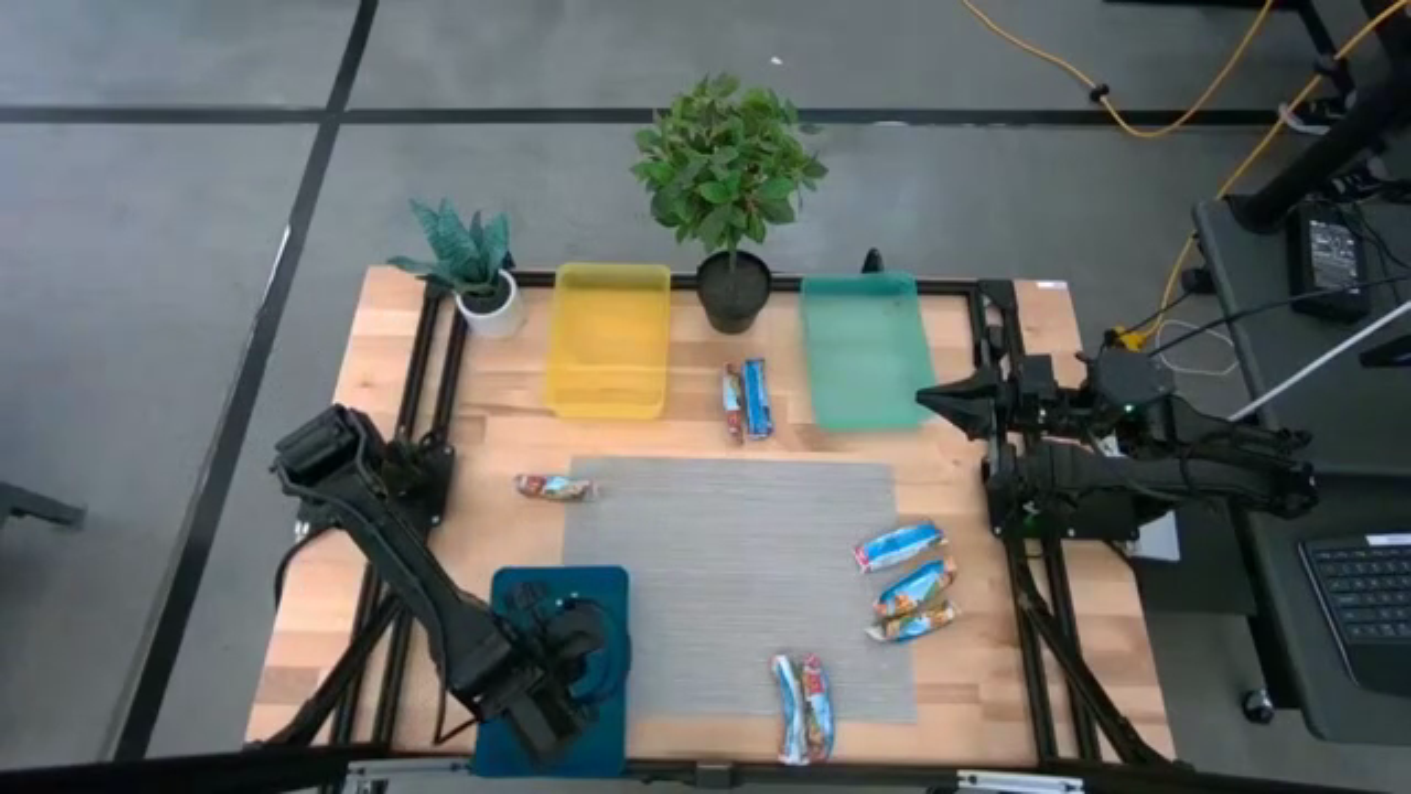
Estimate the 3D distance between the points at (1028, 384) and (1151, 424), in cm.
15.9
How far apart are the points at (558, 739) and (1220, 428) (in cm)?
76.7
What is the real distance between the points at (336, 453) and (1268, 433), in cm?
98.6
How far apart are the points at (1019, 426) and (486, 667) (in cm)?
59.4
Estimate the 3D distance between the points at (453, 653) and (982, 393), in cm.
60.9
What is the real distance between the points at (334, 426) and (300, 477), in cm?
5.5
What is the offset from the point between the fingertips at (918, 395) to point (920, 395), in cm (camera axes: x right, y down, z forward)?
0.1, 0.0, -0.6
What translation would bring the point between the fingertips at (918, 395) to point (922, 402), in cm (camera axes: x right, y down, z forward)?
0.4, 0.7, -0.4
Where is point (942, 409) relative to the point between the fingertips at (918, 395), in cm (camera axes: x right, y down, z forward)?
2.4, 1.5, -0.8
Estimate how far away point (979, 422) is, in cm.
75.7
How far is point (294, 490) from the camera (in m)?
0.637
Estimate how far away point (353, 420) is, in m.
0.679
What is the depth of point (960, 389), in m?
0.774
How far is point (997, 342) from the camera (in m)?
0.780
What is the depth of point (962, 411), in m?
0.762
